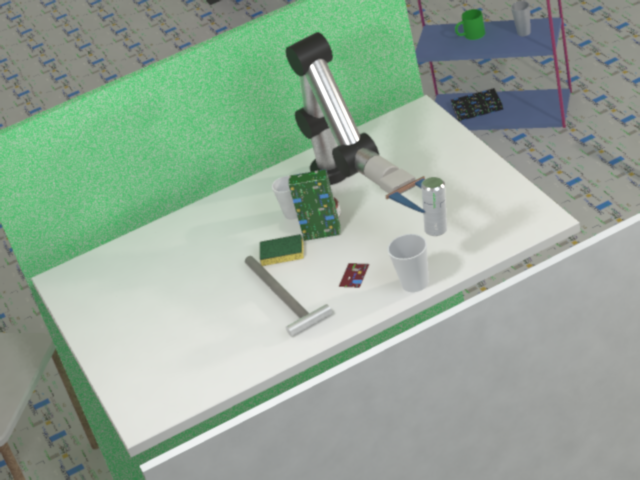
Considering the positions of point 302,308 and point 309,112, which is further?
point 309,112

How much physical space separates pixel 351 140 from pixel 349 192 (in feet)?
0.846

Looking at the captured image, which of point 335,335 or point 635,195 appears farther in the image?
point 635,195

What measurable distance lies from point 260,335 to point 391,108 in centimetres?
94.1

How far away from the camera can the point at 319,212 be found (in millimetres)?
3557

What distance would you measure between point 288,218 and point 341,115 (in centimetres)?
33.6

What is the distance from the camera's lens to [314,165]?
379.3cm

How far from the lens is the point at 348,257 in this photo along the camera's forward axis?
3.527 meters

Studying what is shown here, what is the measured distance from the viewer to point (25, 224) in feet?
12.132

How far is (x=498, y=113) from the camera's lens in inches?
214.78

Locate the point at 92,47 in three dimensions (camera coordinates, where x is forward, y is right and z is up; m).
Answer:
(6.546, -1.017, 0.861)

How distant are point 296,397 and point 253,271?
645 millimetres

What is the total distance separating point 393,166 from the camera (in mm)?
3426

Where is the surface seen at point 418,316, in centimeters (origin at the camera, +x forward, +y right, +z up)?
(447.2, 30.1, -23.4)

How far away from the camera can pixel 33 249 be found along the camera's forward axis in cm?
374.5

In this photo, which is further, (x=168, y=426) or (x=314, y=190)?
(x=314, y=190)

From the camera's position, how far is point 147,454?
4.261 meters
